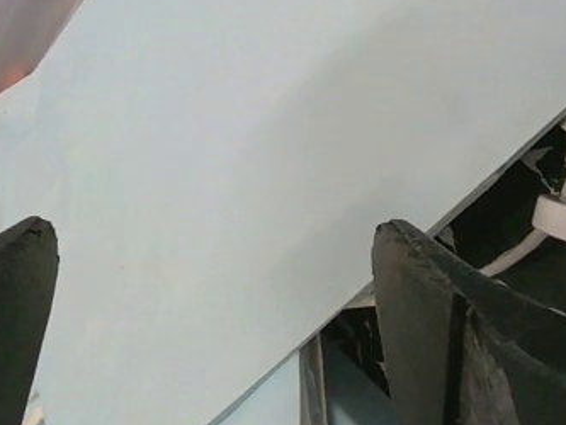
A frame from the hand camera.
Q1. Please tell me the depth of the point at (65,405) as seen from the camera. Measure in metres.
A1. Approx. 0.317 m.

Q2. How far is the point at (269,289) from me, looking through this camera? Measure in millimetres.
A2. Approx. 227 mm.

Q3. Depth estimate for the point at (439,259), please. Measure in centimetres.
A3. Approx. 12.1 cm.

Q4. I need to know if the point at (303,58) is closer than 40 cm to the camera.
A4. Yep.

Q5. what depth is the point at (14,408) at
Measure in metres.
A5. Approx. 0.125 m.

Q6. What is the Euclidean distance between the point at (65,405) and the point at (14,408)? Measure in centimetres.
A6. Approx. 20.3 cm.

